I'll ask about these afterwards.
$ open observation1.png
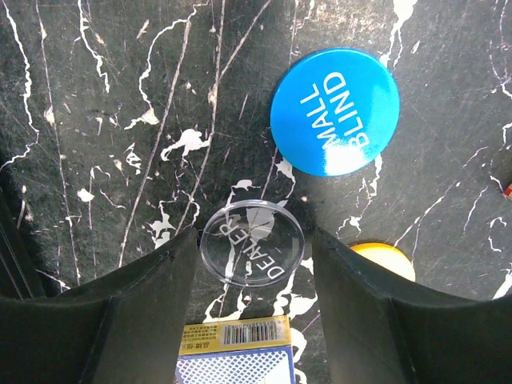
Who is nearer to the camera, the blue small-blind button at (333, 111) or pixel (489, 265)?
the blue small-blind button at (333, 111)

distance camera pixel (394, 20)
about 0.111 m

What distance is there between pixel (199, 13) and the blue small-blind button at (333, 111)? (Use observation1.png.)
about 0.060 m

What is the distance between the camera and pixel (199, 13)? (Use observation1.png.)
about 0.108 m

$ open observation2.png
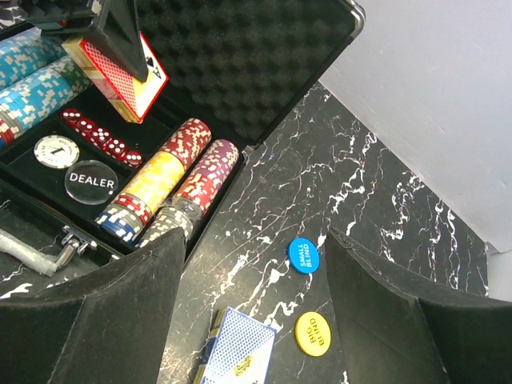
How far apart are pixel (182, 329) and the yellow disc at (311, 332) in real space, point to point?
about 0.159 m

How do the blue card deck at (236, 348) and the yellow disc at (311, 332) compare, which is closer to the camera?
the blue card deck

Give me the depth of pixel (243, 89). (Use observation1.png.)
about 0.121 m

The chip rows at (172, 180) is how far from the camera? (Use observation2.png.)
about 0.339 m

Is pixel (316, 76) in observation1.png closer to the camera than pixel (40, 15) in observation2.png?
yes

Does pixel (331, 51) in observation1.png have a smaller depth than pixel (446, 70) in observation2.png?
yes

